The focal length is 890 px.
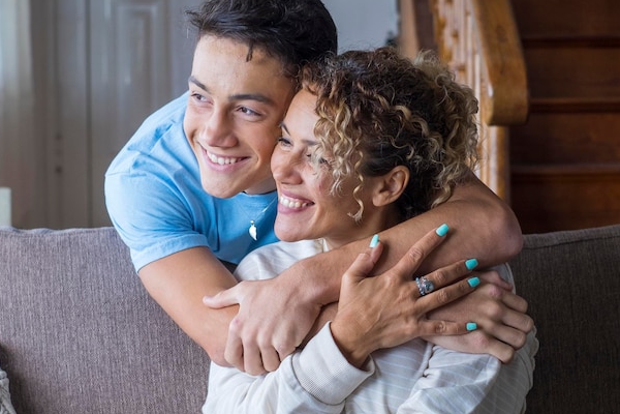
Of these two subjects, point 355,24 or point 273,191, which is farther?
point 355,24

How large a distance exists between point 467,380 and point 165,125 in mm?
801

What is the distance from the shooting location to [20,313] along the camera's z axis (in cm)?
169

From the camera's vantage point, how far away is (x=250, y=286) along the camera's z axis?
4.59ft

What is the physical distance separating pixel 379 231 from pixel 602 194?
1.87 meters

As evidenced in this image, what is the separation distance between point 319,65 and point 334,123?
15 cm

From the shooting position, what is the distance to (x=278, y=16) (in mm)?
1538

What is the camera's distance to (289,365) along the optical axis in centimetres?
131

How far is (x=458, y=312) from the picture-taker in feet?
4.45

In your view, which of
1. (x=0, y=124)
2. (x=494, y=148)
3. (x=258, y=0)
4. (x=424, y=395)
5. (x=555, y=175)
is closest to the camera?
(x=424, y=395)

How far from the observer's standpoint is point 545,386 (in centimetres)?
175

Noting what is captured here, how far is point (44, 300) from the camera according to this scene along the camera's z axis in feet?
5.58

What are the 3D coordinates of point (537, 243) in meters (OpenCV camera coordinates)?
(0.47, 0.08, 1.82)

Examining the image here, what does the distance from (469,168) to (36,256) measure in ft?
2.78

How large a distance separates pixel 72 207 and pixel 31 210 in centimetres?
33

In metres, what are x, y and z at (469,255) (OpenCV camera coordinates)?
(0.25, 0.08, 1.39)

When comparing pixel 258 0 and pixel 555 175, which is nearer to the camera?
pixel 258 0

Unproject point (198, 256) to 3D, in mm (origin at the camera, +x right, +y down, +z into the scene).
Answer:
(-191, 84, 1531)

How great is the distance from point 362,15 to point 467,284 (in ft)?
13.2

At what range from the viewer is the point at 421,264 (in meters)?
1.37

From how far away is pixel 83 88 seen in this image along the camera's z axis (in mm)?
5210

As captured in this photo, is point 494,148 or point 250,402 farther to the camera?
point 494,148

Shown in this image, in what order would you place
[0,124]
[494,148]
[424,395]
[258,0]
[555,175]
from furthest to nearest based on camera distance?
1. [0,124]
2. [555,175]
3. [494,148]
4. [258,0]
5. [424,395]
